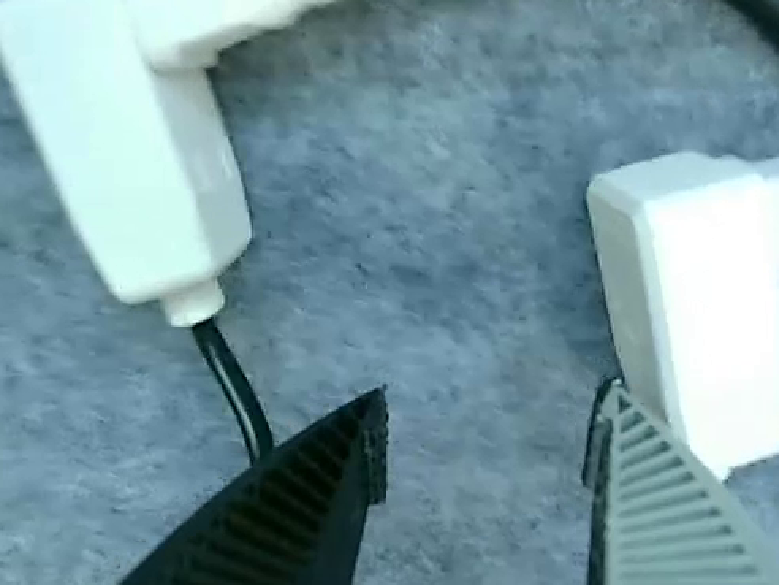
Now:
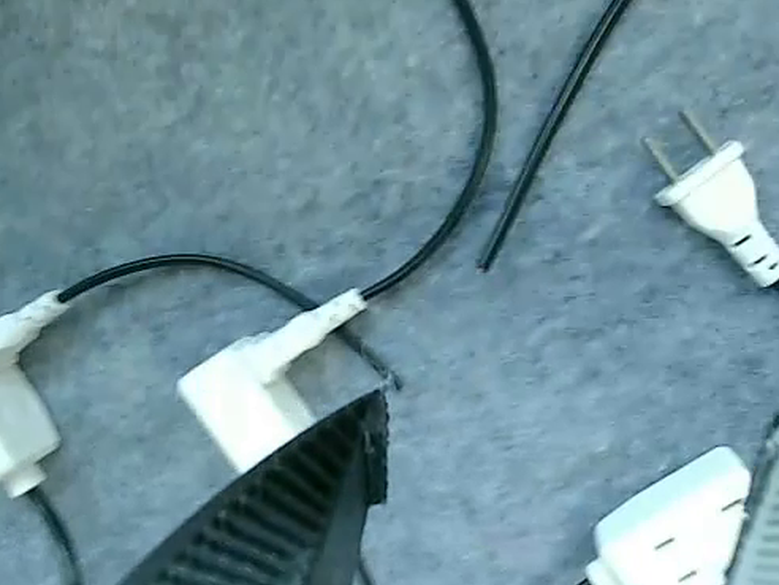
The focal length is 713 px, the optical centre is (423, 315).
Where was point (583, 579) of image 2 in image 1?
out of view
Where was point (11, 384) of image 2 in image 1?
[202, 105]
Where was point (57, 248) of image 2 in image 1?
out of view
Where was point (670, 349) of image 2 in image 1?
out of view
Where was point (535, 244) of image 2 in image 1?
out of view
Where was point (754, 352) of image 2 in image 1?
out of view
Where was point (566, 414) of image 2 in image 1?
out of view
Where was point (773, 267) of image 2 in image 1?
out of view
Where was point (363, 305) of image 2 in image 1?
out of view
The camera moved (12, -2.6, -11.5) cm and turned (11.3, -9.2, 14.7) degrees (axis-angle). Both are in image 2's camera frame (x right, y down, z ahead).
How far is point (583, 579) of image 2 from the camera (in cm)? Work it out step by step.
Same point in image 1: out of view, so can't triangulate
Depth ≈ 23.2 cm
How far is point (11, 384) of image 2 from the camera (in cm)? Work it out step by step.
Same point in image 1: (202, 105)
Lens distortion: small
With the camera's turn undone = (202, 105) rotated by (-11.3, 9.2, -14.7) degrees = (301, 299)
Disparity in x = 301 - 11 = 290 px
Pixels from centre = 301 - 423 = -122 px
Depth = (focal length · move right - pixels from centre · move ahead) / disparity = (713 · 12 - (-122) · (-11.5)) / 290 = (8556 - 1403) / 290 = 7153 / 290 = 24.7 cm
